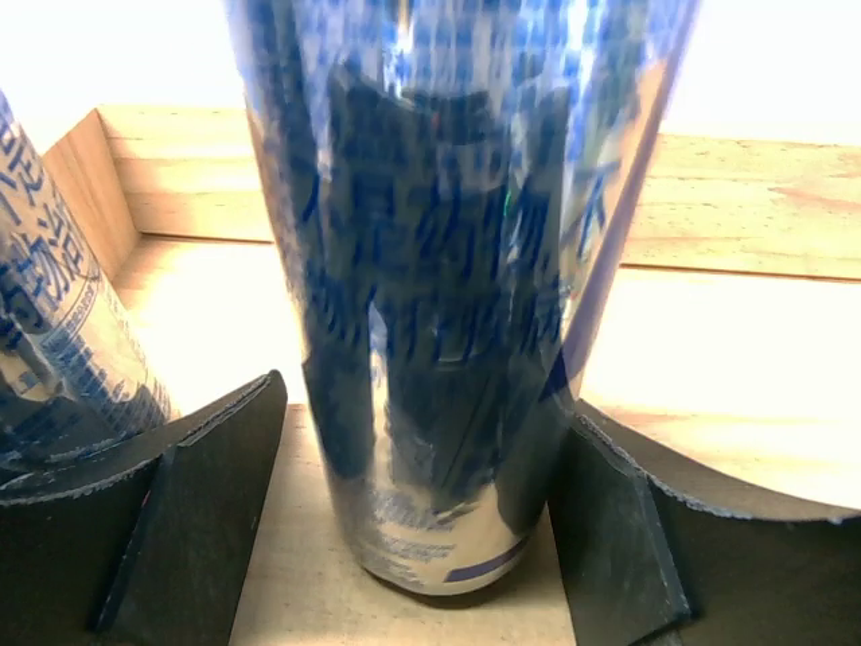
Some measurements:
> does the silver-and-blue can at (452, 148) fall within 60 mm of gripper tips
Nope.
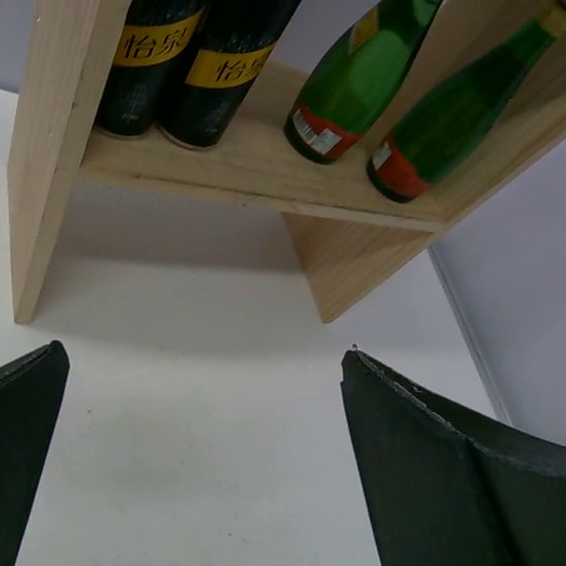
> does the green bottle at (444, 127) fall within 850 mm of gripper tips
Yep.
